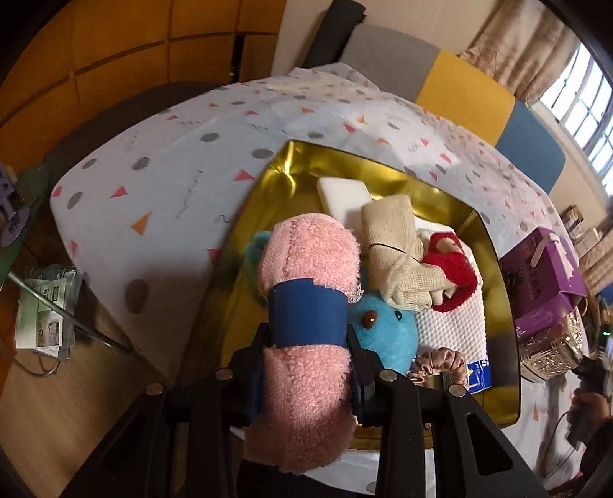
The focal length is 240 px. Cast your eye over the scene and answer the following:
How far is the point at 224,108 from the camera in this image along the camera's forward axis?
0.388 metres

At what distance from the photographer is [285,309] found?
0.098m

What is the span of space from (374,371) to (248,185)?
24.7 cm

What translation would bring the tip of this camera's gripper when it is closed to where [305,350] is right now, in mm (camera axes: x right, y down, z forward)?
(1, -3, -43)

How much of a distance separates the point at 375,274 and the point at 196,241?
6.43 inches

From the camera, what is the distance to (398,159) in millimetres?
359

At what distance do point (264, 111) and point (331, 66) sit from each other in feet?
2.320

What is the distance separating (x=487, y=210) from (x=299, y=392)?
548mm

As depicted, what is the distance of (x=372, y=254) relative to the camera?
0.494ft

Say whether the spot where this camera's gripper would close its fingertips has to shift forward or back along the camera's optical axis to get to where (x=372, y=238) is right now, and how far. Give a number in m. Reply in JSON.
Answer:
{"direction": "forward", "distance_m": 0.023}

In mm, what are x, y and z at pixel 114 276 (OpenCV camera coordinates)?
(-183, 8, 172)

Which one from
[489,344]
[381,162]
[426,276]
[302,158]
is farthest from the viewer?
[381,162]

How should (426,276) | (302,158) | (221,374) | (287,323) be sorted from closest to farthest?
(221,374)
(287,323)
(426,276)
(302,158)

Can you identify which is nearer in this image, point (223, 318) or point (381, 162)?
point (223, 318)

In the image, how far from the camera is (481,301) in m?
0.173

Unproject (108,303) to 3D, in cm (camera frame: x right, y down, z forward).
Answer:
(-17.8, 3.2, 15.8)

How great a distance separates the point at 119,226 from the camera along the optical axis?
0.651 ft

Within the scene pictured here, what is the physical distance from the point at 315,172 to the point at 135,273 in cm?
23.5

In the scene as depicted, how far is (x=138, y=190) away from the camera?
230mm

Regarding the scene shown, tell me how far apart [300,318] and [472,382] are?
0.174 m

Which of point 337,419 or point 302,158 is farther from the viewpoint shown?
point 302,158

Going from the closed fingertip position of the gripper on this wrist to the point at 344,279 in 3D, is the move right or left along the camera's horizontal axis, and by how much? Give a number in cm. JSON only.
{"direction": "right", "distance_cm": 1.9}

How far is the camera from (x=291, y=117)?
0.377 metres

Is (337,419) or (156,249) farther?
(156,249)

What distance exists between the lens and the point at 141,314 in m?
0.161

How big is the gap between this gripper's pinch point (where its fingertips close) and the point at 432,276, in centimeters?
8.8

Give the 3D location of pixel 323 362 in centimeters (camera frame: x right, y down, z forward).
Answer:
(0.7, 3.6, 8.4)
